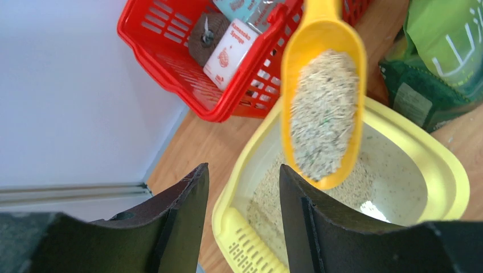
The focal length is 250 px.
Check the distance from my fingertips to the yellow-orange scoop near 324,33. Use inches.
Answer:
4.5 inches
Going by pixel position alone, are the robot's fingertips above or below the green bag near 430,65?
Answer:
below
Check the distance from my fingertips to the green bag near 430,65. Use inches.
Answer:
8.1 inches
